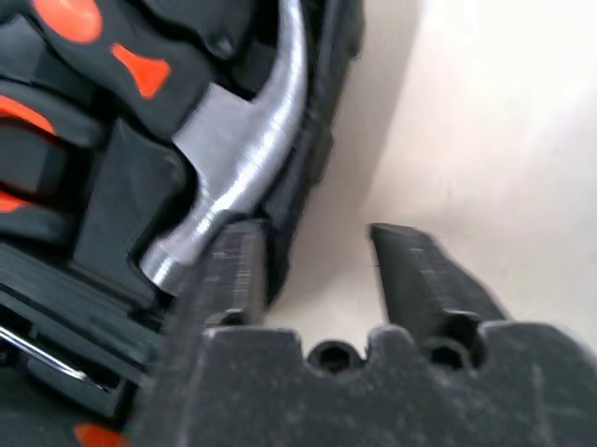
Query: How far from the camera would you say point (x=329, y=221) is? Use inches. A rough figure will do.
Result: Estimated at 5 in.
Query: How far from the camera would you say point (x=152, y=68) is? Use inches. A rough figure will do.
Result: Estimated at 4 in.
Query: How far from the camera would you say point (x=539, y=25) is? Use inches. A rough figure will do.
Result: Estimated at 4 in.
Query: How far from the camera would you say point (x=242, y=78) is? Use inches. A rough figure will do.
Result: Estimated at 4 in.
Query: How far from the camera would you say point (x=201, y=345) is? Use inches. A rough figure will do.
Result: Estimated at 2 in.
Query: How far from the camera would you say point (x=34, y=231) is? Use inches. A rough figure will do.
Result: Estimated at 5 in.
